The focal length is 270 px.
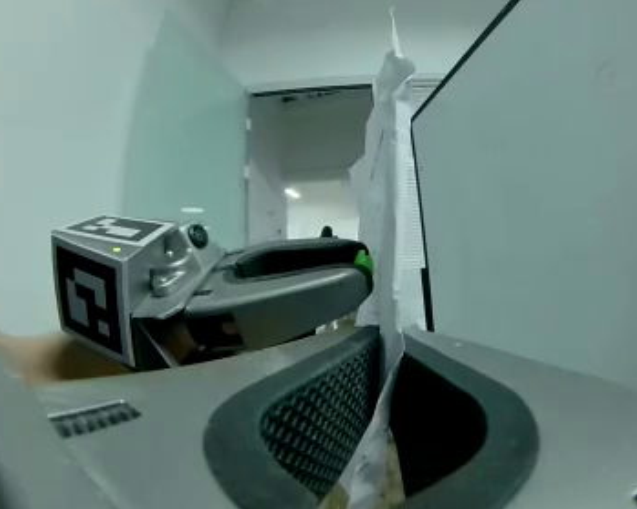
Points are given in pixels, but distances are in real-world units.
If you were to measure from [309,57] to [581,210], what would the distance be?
2.070 meters

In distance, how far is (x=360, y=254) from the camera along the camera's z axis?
175 mm

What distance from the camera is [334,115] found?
103.65 inches

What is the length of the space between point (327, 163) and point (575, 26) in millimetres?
2548

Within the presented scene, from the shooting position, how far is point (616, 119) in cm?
20.7

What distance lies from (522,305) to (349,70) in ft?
6.233

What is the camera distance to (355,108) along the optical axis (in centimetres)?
259.2

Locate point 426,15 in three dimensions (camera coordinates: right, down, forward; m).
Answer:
(0.804, -1.931, 1.579)

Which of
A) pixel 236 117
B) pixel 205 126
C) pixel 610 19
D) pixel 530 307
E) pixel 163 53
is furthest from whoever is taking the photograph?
pixel 236 117

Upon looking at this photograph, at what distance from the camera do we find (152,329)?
0.148m

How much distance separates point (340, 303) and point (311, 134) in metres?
2.821

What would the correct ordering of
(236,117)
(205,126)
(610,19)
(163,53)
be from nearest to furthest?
(610,19), (163,53), (205,126), (236,117)

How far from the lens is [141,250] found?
6.09 inches

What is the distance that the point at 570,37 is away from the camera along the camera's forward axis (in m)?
0.229

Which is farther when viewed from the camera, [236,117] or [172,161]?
[236,117]

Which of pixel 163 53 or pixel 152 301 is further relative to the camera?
pixel 163 53

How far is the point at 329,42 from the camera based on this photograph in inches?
67.47

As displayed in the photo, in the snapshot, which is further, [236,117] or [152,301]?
[236,117]

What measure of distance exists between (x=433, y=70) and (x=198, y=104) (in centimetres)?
161.6

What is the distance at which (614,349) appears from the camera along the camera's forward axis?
267 millimetres

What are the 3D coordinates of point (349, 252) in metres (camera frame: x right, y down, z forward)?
(0.020, -0.001, 0.186)

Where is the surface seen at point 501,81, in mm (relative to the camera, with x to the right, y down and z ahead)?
(377, -355, 417)

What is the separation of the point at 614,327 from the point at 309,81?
2067 millimetres
